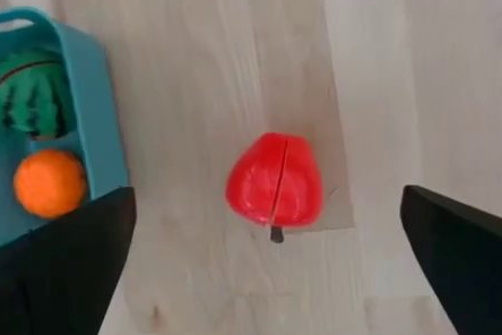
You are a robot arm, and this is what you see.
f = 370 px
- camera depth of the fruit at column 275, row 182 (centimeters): 21
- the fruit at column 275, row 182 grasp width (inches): 2
